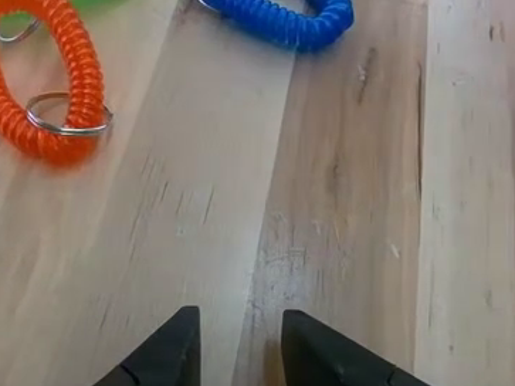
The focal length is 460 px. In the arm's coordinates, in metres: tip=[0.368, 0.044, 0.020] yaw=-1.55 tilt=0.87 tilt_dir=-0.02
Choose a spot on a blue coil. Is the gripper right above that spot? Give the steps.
Blue coil: pixel (290, 19)
Spot straight below the gripper: (238, 347)
Offset right in the image ≈ 0.018 m
Offset up in the image ≈ 0.102 m
Image right, in the arm's axes = (cos(yaw), sin(yaw)) = (cos(-1.55), sin(-1.55)) = (0.021, -1.000)
Image up, in the arm's axes = (-sin(yaw), cos(yaw)) = (1.000, 0.021)
Move = offset right × image right + offset up × image up = 0.018 × (0.021, -1.000) + 0.102 × (1.000, 0.021) = (0.102, -0.016) m
Goal = tip + move = (0.368, 0.044) + (0.102, -0.016) = (0.470, 0.028) m
Distance to move = √(0.102² + (-0.016)²) = 0.103 m
Lined up (within 0.02 m)? 0.103 ≥ 0.02, so no
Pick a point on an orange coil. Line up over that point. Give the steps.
Orange coil: pixel (34, 68)
Spot straight below the gripper: (238, 347)
Offset right in the image ≈ -0.065 m
Offset up in the image ≈ 0.089 m
Image right, in the arm's axes = (cos(yaw), sin(yaw)) = (cos(-1.55), sin(-1.55)) = (0.021, -1.000)
Image up, in the arm's axes = (-sin(yaw), cos(yaw)) = (1.000, 0.021)
Move = offset right × image right + offset up × image up = -0.065 × (0.021, -1.000) + 0.089 × (1.000, 0.021) = (0.088, 0.067) m
Goal = tip + move = (0.368, 0.044) + (0.088, 0.067) = (0.456, 0.111) m
Distance to move = √(0.088² + 0.067²) = 0.111 m
Lined up before moving (within 0.02 m)? 0.111 ≥ 0.02, so no
